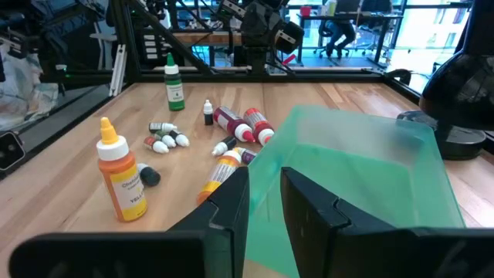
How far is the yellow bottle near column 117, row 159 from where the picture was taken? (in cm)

24.2 centimeters

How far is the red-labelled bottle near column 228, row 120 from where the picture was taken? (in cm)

44.0 centimeters

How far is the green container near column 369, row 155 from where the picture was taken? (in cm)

38.3 centimeters

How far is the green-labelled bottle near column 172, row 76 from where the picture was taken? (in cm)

51.7 centimeters

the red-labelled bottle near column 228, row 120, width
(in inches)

1.3 inches

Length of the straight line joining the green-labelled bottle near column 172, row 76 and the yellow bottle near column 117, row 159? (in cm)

31.4 centimeters

